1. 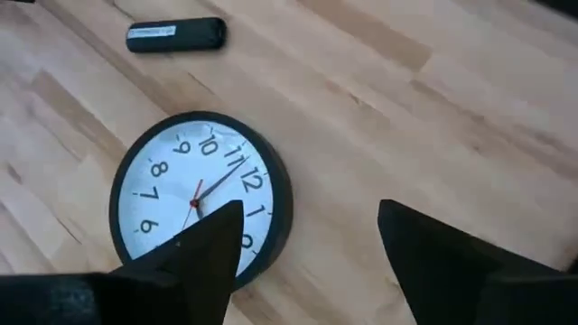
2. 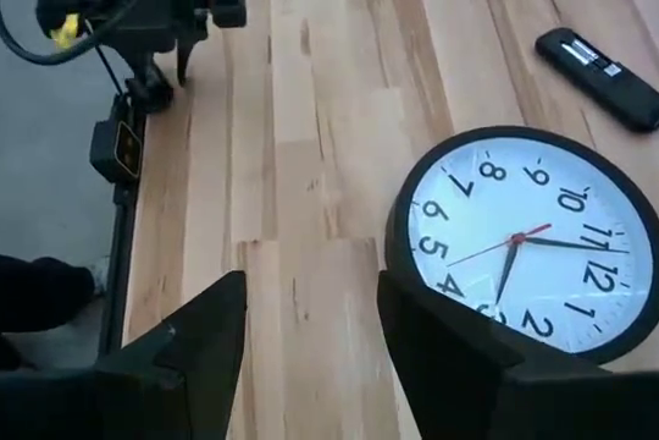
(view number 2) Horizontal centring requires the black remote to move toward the left.
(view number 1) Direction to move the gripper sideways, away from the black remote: right.
